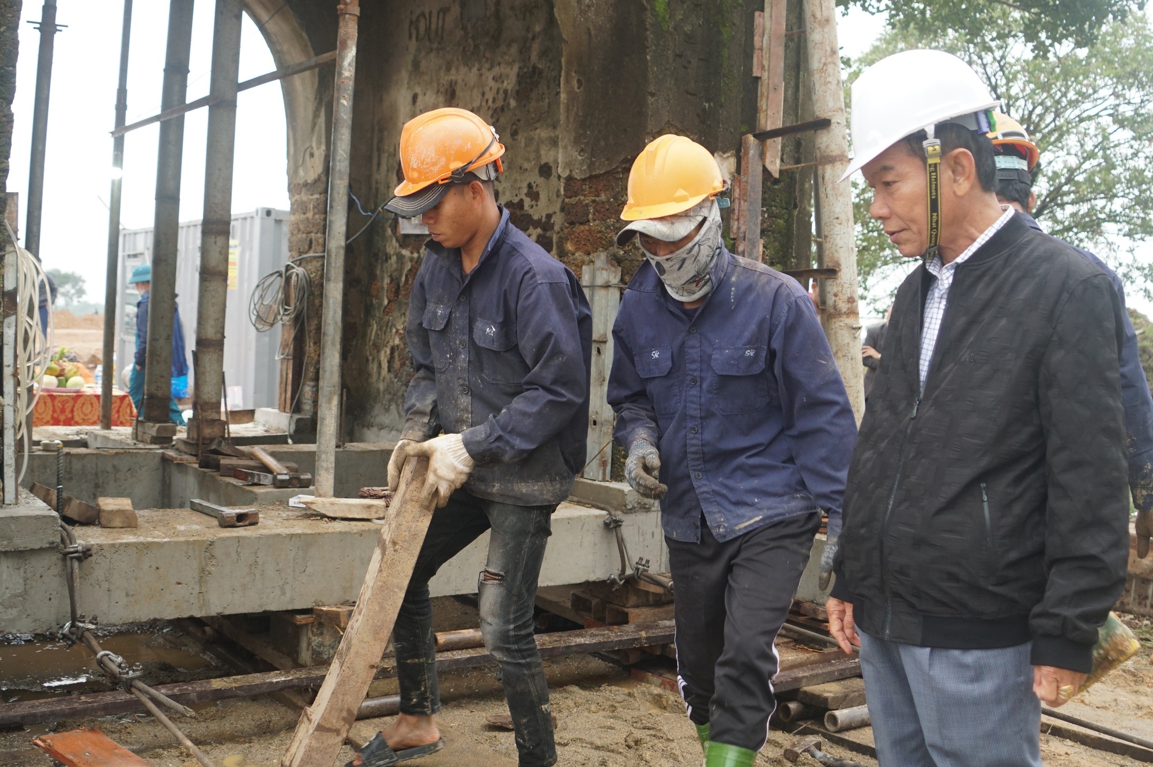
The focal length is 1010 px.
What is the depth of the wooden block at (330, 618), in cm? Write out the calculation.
Edge pixels: (311, 610), (353, 610)
Physical size ≈ 17.9 cm
Size in the image = 353 − 311 = 42 px
Distance = focal length × physical size ÷ size in the image = 1010 × 17.9 ÷ 42 = 430.5 cm
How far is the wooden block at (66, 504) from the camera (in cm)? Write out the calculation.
Edge pixels: (30, 489), (98, 519)
Physical size ≈ 32.0 cm
Size in the image = √((98 − 30)² + (519 − 489)²) = 74 px
Distance = focal length × physical size ÷ size in the image = 1010 × 32.0 ÷ 74 = 436.8 cm
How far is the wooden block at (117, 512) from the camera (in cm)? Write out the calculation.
Edge pixels: (98, 516), (137, 516)
Physical size ≈ 16.5 cm
Size in the image = 137 − 98 = 39 px
Distance = focal length × physical size ÷ size in the image = 1010 × 16.5 ÷ 39 = 427.3 cm
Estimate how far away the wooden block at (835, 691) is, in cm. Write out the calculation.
Edge pixels: (796, 699), (864, 687)
Physical size ≈ 29.0 cm
Size in the image = √((864 − 796)² + (699 − 687)²) = 69 px
Distance = focal length × physical size ÷ size in the image = 1010 × 29.0 ÷ 69 = 424.5 cm
